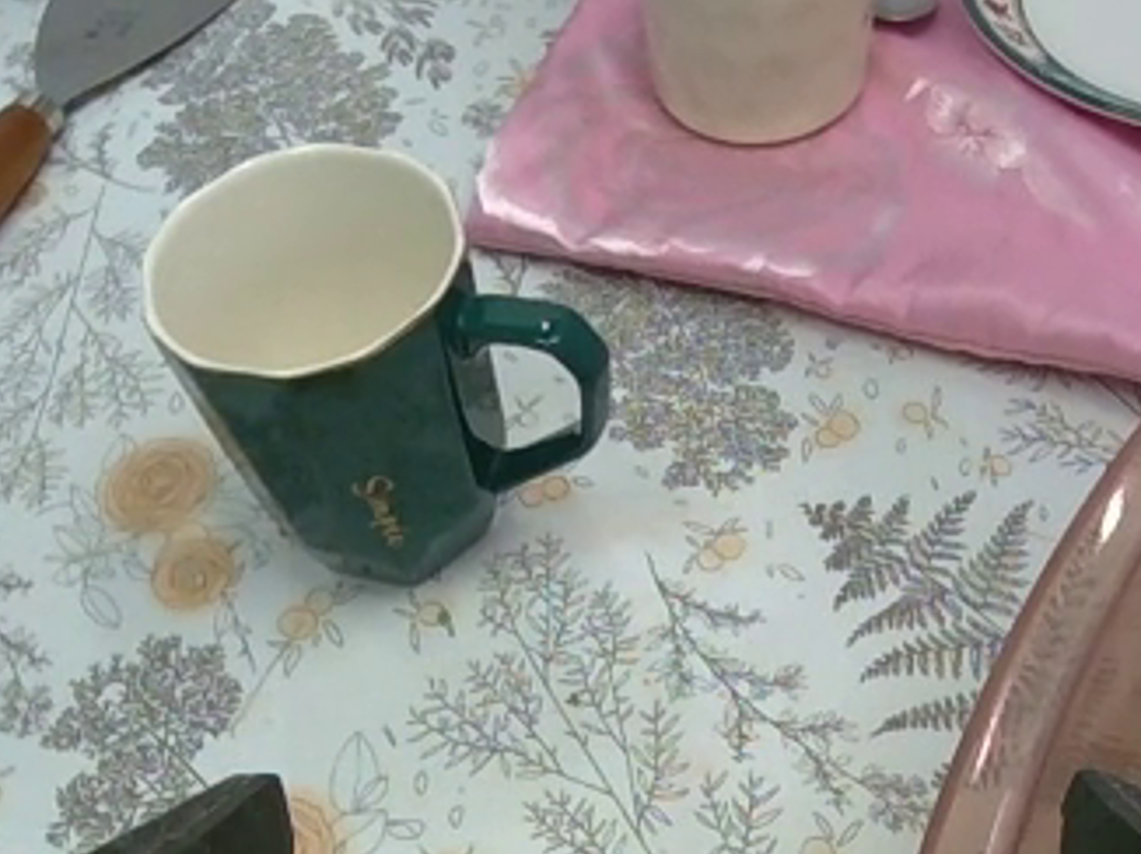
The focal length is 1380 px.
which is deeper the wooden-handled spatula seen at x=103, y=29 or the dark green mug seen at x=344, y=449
The wooden-handled spatula
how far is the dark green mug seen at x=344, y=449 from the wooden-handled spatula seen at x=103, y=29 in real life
35.8 centimetres
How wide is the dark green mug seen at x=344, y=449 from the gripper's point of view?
8.0 centimetres
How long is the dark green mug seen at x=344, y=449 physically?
11.4 centimetres
